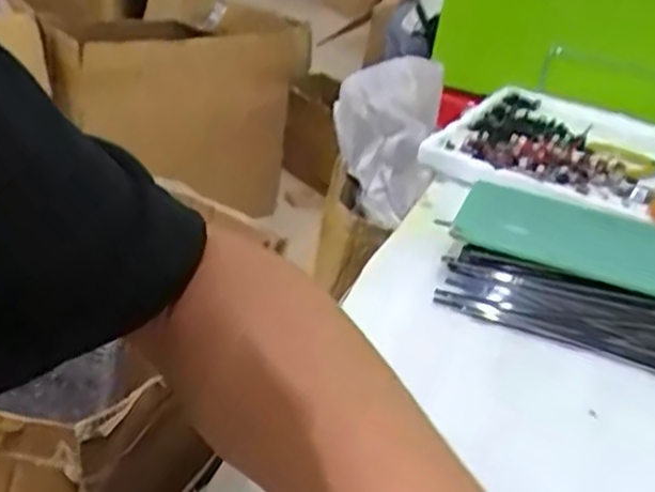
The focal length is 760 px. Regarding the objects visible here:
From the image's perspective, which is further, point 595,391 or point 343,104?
point 343,104

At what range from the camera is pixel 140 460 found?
67.8 cm

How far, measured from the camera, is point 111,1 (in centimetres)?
228.5

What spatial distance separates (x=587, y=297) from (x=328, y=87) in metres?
2.487

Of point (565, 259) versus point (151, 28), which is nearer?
point (565, 259)

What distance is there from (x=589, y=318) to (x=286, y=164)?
237.8 cm

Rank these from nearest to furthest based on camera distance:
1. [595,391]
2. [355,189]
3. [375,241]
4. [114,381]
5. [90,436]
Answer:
[595,391] < [90,436] < [375,241] < [355,189] < [114,381]

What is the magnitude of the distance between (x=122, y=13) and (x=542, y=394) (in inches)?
87.98

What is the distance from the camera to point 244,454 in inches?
9.87

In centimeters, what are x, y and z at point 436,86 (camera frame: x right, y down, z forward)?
(13.3, -19.4, 92.6)

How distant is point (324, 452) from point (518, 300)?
323 millimetres

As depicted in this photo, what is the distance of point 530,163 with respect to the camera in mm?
673

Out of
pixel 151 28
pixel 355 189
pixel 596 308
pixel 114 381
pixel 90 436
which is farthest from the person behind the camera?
pixel 151 28

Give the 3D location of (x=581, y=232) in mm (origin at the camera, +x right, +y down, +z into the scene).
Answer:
(165, -9, 491)

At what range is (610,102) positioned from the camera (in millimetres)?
827

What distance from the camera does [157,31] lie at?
226.4cm

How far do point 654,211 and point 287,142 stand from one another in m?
2.285

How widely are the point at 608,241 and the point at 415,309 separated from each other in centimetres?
13.1

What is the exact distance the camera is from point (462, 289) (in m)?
0.493

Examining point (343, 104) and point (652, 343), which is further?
point (343, 104)

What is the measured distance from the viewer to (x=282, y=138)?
281.9cm

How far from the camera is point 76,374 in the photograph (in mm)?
1115

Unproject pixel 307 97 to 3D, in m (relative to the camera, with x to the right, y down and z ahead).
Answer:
(-0.073, -0.536, 2.775)
